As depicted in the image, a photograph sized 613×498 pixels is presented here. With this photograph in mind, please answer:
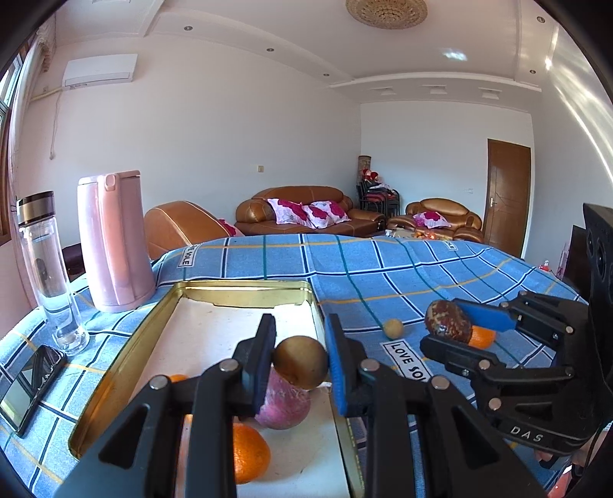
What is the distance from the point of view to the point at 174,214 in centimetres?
122.0

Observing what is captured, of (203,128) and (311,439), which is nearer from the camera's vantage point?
(311,439)

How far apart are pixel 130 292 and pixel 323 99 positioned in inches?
163.43

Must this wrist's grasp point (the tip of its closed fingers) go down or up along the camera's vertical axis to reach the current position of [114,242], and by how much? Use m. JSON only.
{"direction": "up", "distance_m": 0.061}

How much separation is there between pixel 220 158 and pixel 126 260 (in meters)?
2.549

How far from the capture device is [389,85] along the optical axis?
293.0 cm

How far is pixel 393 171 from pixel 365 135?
99.9 centimetres

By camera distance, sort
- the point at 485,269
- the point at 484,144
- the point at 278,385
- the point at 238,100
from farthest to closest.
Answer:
1. the point at 484,144
2. the point at 238,100
3. the point at 485,269
4. the point at 278,385

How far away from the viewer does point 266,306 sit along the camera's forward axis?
333 mm

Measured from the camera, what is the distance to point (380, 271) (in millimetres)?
447

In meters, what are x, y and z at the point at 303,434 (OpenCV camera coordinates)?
(0.003, 0.136, 0.149)

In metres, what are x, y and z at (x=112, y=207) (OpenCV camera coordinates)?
(-0.241, -0.070, 0.224)

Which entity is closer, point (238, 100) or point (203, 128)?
point (203, 128)

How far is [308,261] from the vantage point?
0.450m

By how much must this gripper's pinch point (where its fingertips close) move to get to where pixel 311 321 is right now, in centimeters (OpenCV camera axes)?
(1.6, 4.4, 17.4)

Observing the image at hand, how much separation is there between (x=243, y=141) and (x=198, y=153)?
24.48 inches

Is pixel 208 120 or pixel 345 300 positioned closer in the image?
pixel 345 300

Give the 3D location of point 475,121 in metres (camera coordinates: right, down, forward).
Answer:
(3.087, -2.480, 2.676)

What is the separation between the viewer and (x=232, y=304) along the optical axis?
328mm

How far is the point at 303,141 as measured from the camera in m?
3.236

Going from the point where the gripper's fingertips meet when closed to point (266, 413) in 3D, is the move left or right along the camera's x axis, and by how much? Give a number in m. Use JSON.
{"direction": "left", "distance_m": 0.023}

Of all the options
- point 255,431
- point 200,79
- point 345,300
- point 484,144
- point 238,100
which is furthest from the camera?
point 484,144

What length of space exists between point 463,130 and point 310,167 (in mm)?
2913

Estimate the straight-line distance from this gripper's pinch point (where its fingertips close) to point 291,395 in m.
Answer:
0.060

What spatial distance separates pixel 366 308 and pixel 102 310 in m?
0.448

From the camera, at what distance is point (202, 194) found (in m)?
2.370

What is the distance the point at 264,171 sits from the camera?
9.445 ft
